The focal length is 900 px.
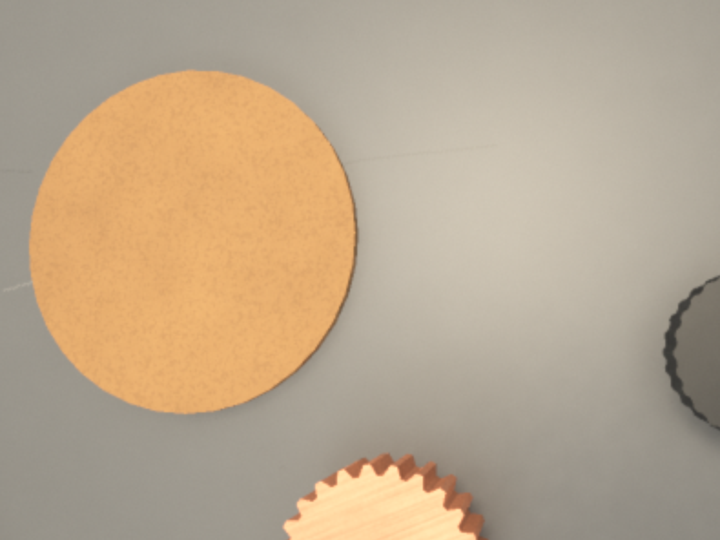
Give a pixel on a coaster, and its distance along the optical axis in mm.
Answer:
(194, 241), 242 mm

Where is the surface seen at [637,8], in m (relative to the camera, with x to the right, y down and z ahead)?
(0.071, -0.067, 0.226)

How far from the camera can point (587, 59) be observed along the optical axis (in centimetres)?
22.8

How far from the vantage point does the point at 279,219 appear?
0.238 metres

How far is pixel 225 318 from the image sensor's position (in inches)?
9.39

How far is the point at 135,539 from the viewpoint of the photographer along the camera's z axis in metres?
0.243

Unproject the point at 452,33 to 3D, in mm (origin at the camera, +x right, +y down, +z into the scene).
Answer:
(25, -62, 236)

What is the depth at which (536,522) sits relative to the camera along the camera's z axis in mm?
221

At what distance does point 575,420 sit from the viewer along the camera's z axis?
0.221m

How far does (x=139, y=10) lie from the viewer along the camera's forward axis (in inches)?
10.07

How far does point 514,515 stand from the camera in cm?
22.2
